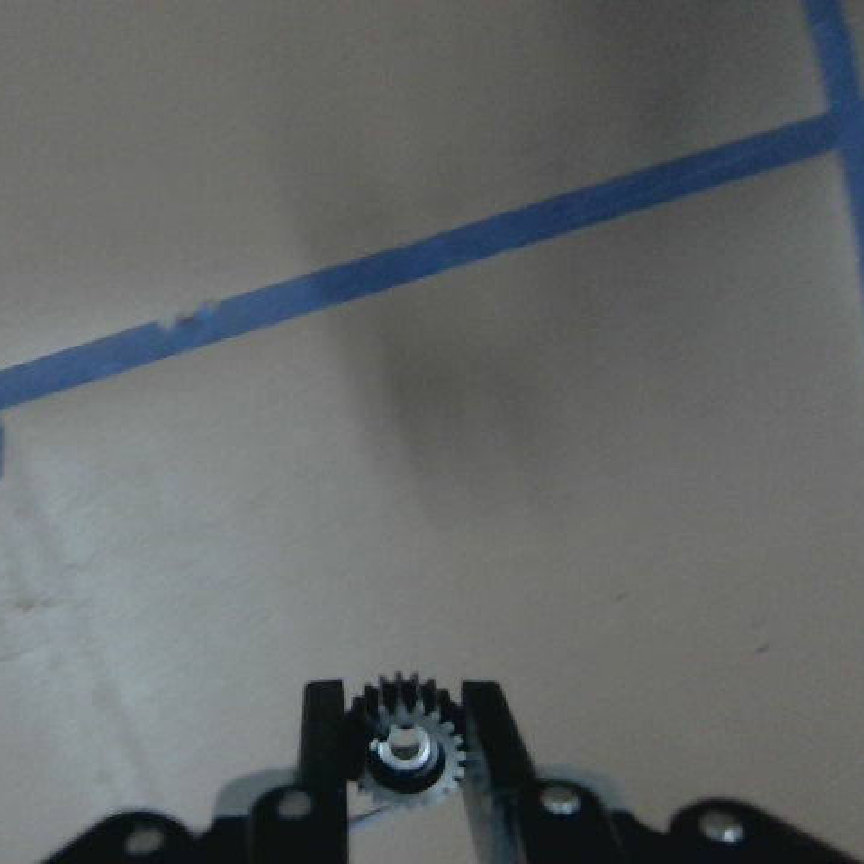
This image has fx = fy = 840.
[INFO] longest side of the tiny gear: 0.02 m
